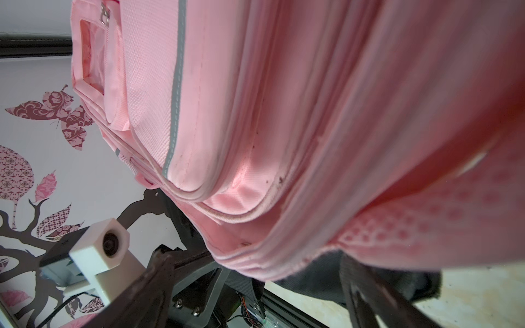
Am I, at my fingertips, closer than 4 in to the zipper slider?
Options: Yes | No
No
